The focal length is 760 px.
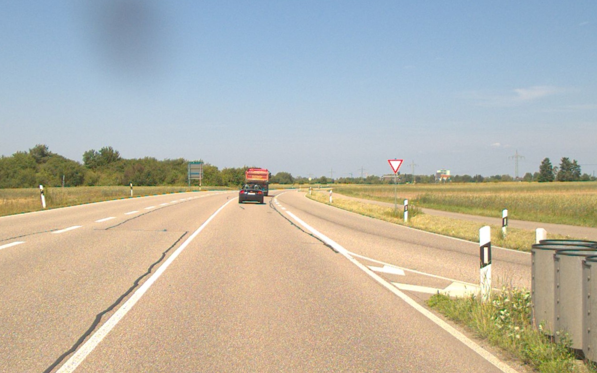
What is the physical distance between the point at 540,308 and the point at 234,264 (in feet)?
24.0

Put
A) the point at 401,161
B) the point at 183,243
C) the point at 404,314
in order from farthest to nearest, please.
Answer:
the point at 401,161 → the point at 183,243 → the point at 404,314

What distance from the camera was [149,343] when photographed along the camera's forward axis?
7071mm

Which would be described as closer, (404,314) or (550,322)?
(550,322)

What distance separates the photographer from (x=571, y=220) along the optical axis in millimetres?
31918

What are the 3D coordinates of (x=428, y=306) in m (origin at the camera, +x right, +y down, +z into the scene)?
(1.66, 1.46, 9.81)

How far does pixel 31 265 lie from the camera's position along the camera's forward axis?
43.1 feet

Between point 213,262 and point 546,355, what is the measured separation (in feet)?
28.2

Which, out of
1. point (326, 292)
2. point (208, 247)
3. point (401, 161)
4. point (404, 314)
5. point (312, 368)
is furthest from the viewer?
point (401, 161)

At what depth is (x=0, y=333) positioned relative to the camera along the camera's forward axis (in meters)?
7.37

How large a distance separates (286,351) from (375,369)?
95 cm

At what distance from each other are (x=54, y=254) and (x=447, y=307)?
8.74m

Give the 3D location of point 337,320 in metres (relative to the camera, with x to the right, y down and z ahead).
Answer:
(0.43, 1.42, 8.56)

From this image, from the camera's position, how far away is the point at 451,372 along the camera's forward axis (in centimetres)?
634

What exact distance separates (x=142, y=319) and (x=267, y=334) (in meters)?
1.48

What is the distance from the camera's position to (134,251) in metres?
16.0

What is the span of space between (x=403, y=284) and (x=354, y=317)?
10.5 ft

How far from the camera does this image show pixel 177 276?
39.6 ft

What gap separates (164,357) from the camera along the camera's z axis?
663 centimetres

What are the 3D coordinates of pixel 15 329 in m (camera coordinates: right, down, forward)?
(-2.88, 1.39, 7.67)

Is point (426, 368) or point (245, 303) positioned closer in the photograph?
point (426, 368)

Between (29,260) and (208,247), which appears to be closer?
(29,260)

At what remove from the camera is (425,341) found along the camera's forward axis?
7.57 meters
